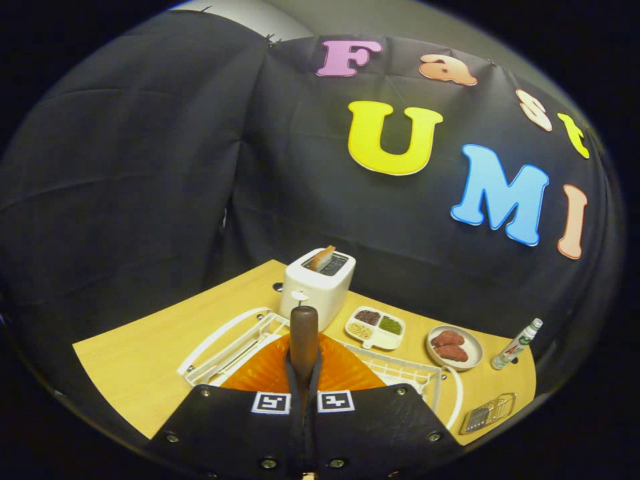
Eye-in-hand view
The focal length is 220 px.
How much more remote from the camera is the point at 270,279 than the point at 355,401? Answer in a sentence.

Measured from the camera, the point at 270,279 sits behind the point at 355,401 by 60.8 centimetres.

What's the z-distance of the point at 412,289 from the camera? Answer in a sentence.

From where the picture was taken, the point at 412,289 is about 67.7 centimetres away.

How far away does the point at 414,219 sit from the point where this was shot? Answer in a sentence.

The point at 414,219 appears at a camera distance of 64.0 centimetres.

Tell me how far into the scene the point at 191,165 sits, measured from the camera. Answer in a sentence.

The camera is separated from the point at 191,165 by 66.6 centimetres.

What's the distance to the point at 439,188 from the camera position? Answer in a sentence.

The range from the camera to the point at 439,188 is 58.9 centimetres.

